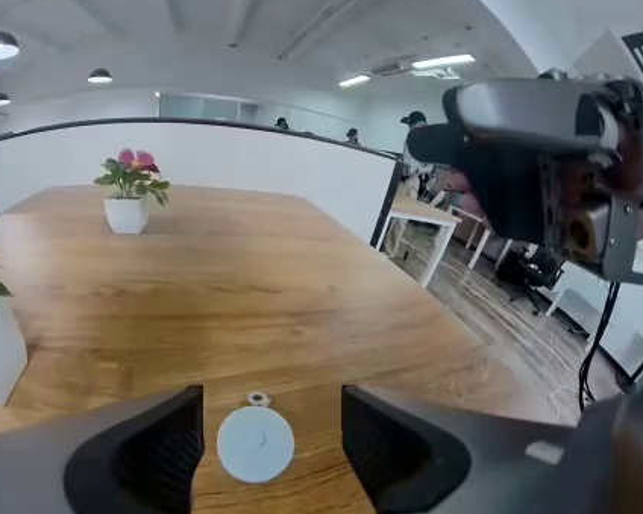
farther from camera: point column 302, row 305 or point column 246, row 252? point column 246, row 252
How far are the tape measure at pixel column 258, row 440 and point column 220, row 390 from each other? approx. 0.053 m
